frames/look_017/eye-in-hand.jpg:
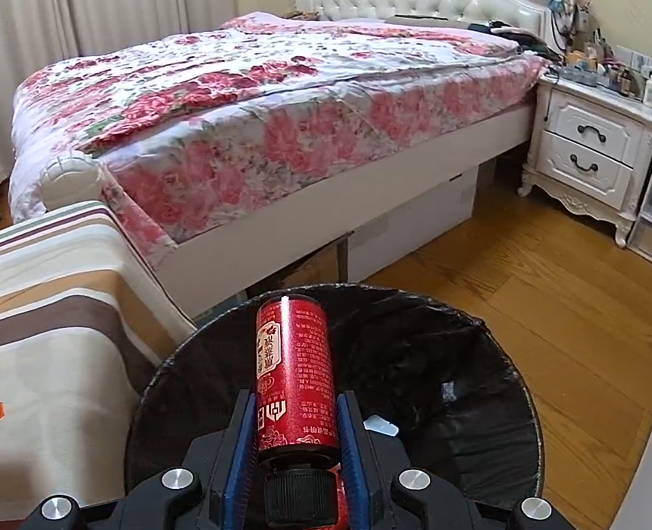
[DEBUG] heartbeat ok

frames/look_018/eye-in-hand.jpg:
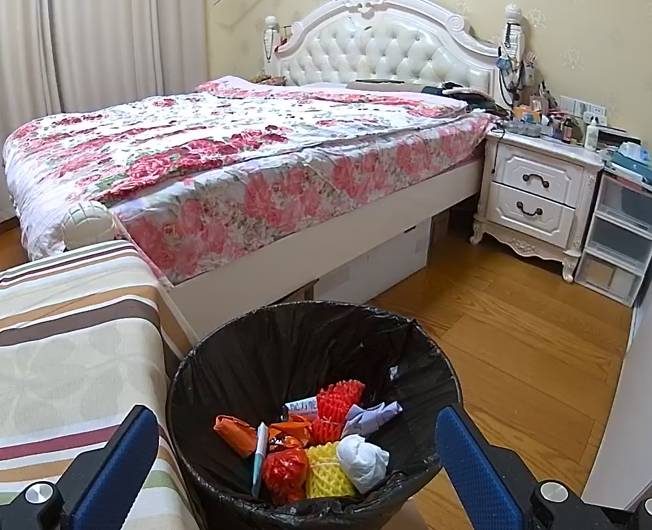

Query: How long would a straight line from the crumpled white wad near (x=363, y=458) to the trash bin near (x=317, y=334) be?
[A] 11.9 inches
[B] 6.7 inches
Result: [B]
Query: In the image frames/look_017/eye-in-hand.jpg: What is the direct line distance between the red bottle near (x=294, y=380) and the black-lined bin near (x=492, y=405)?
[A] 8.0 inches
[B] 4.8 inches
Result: [A]
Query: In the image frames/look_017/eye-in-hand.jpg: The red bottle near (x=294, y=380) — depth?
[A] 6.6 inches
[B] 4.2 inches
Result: [B]
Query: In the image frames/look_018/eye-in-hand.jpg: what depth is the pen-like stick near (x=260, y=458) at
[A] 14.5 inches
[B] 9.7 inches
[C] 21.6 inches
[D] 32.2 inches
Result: [A]
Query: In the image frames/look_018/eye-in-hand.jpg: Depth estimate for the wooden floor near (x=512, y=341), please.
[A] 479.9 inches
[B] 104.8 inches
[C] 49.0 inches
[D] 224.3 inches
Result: [C]
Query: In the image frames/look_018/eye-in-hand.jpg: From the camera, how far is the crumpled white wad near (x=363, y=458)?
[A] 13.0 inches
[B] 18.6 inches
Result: [A]
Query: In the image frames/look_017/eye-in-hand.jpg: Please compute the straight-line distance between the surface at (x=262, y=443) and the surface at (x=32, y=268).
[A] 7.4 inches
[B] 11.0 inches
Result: [B]
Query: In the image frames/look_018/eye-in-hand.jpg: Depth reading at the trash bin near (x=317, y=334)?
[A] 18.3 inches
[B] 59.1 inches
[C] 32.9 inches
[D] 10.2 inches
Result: [A]
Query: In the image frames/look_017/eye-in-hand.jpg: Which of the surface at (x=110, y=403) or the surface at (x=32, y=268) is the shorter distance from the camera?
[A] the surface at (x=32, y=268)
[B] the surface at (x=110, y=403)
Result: [B]
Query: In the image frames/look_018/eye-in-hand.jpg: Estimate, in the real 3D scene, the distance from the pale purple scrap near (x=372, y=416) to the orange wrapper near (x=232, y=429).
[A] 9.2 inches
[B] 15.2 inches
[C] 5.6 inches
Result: [C]
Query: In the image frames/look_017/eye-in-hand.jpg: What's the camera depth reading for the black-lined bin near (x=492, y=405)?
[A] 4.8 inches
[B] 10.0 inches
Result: [B]
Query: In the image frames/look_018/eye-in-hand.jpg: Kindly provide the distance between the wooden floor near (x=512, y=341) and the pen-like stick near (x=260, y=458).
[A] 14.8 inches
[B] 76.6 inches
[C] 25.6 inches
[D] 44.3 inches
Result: [D]
